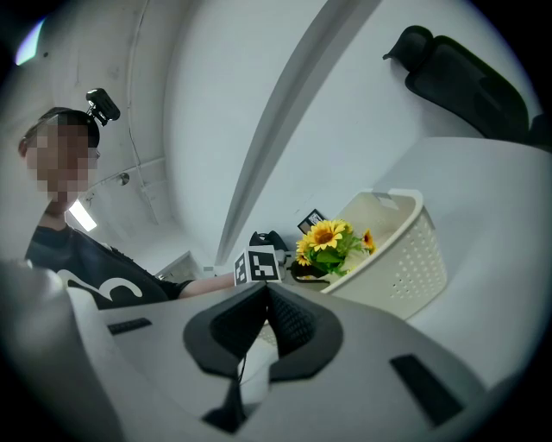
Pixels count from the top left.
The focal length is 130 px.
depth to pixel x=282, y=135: 74.3 cm.
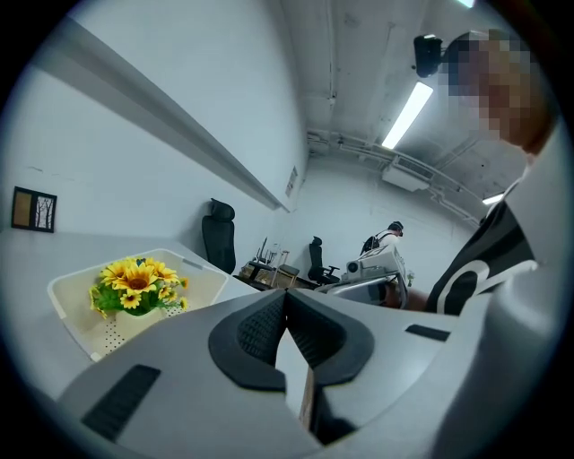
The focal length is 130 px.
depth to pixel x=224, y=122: 70.7 cm.
